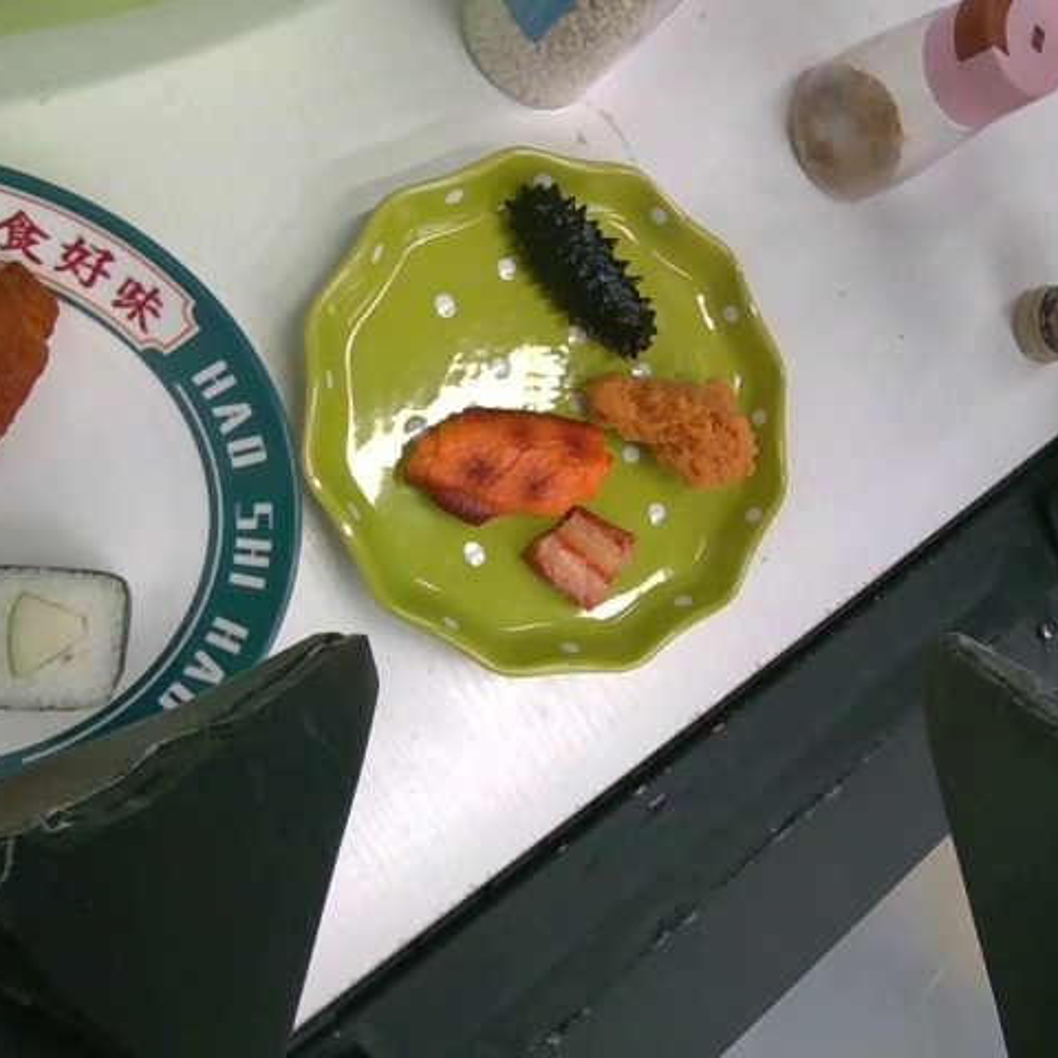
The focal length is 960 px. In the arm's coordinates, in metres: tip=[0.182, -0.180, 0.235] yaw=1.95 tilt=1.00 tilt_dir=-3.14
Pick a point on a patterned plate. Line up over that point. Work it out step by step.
Patterned plate: pixel (441, 336)
Where the gripper would land: (345, 600)
Error right in the image ≈ 0.031 m
Error up in the image ≈ 0.095 m
Image right, in the arm's axes = (cos(yaw), sin(yaw)) = (cos(1.95), sin(1.95)) = (-0.370, 0.929)
Image up, in the arm's axes = (-sin(yaw), cos(yaw)) = (-0.929, -0.370)
Move = error right × image right + error up × image up = 0.031 × (-0.370, 0.929) + 0.095 × (-0.929, -0.370) = (-0.100, -0.006) m
New position = tip + move = (0.182, -0.180) + (-0.100, -0.006) = (0.082, -0.186) m
Distance to move = √((-0.100)² + (-0.006)²) = 0.100 m
Lined up already (within 0.02 m)? 0.100 ≥ 0.02, so no
